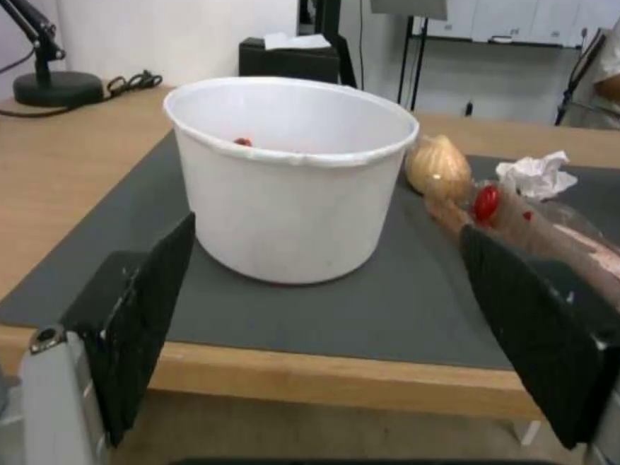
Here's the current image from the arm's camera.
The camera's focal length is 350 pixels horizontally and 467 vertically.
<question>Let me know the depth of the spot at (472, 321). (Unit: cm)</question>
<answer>It's about 27.1 cm away.</answer>
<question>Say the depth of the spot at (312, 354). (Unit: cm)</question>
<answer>23.7 cm or so.</answer>
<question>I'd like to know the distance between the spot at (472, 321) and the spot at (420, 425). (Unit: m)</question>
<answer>The distance is about 0.997 m.</answer>
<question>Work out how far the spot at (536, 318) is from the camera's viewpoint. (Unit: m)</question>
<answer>Depth: 0.087 m.</answer>
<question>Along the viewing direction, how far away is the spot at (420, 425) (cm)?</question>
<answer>114.1 cm, roughly.</answer>
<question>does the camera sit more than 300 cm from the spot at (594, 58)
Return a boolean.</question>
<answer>False</answer>
